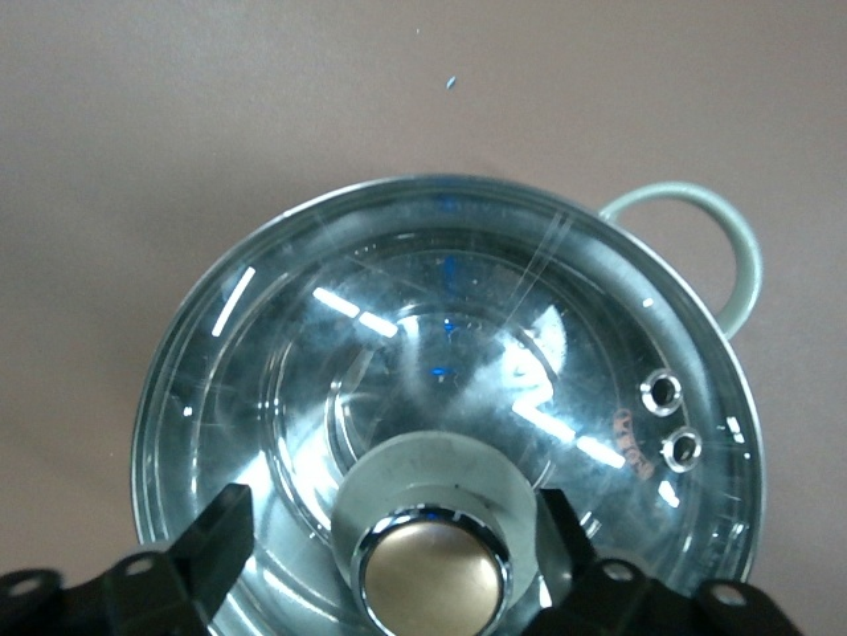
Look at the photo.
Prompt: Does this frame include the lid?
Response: yes

